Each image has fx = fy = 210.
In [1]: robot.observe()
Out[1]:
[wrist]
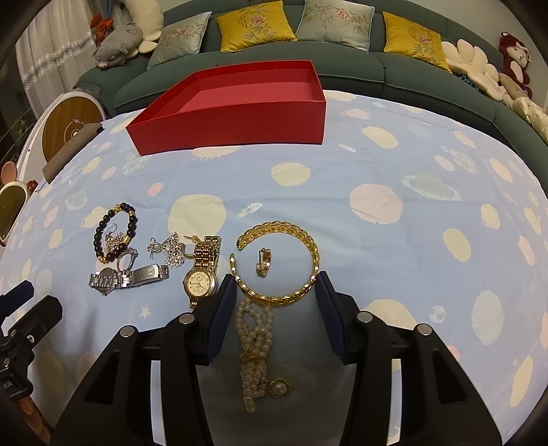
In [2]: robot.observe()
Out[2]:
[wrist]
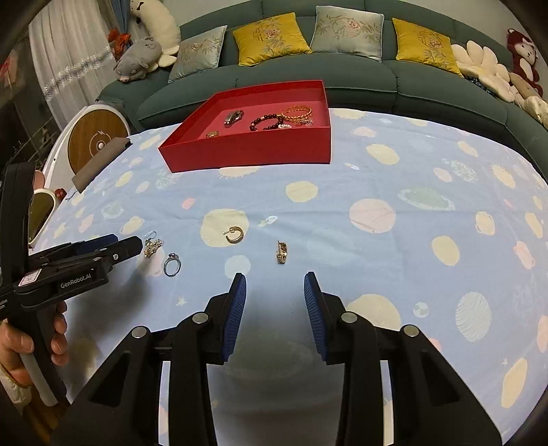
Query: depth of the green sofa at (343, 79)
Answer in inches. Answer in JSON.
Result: {"value_in": 26.5}
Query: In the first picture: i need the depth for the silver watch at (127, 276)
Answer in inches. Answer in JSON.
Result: {"value_in": 5.2}
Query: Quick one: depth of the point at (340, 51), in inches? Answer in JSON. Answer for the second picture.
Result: {"value_in": 33.0}
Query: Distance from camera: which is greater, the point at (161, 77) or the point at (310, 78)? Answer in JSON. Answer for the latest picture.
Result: {"value": "point at (161, 77)"}
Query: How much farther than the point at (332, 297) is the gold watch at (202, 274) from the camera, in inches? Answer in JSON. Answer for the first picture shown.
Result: {"value_in": 1.5}
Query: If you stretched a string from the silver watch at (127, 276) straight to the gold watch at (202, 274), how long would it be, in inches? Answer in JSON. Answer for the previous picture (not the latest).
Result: {"value_in": 2.7}
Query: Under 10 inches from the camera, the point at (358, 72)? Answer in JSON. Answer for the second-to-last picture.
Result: {"value": false}
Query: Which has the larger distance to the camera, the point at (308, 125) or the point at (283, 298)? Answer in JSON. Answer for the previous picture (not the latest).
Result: {"value": "point at (308, 125)"}
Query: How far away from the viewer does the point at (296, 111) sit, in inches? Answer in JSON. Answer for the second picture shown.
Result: {"value_in": 14.3}
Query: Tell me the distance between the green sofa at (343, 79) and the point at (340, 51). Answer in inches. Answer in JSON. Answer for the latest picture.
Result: {"value_in": 16.2}
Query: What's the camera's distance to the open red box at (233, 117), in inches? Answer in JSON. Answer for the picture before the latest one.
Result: {"value_in": 7.5}
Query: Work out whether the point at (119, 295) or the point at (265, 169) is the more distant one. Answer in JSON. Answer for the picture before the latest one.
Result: {"value": "point at (265, 169)"}
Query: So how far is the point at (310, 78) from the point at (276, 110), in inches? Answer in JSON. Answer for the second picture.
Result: {"value_in": 20.3}
